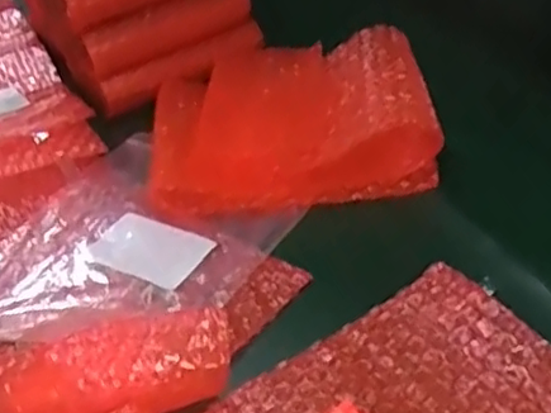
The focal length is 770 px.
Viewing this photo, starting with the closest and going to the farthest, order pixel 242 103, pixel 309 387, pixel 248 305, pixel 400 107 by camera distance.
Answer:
pixel 309 387 → pixel 248 305 → pixel 400 107 → pixel 242 103

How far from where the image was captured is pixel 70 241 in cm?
47.6

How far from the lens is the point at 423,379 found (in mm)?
388

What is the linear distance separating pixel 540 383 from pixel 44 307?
0.864 feet

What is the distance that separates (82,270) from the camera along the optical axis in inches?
18.04

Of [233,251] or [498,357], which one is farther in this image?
[233,251]

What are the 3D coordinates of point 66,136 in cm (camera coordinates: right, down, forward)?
(-14.5, -4.9, 52.6)

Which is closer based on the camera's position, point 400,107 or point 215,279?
point 215,279

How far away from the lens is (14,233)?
1.580 ft

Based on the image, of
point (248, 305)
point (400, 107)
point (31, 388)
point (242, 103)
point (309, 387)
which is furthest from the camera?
point (242, 103)

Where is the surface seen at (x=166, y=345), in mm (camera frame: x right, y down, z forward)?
(-51, 65, 356)

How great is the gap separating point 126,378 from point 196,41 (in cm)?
34.1

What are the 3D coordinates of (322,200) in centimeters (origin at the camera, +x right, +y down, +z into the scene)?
(3.0, -0.4, 50.0)

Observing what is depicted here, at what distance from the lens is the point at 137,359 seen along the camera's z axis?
0.350 metres

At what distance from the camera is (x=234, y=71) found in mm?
598

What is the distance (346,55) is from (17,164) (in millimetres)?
251

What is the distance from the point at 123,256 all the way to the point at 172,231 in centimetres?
3.5

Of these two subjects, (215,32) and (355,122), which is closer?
(355,122)

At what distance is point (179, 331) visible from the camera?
1.180 feet

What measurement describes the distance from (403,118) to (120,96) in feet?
0.738

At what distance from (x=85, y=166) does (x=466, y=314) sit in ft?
0.885

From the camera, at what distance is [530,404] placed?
0.371 metres

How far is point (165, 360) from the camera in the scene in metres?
0.354
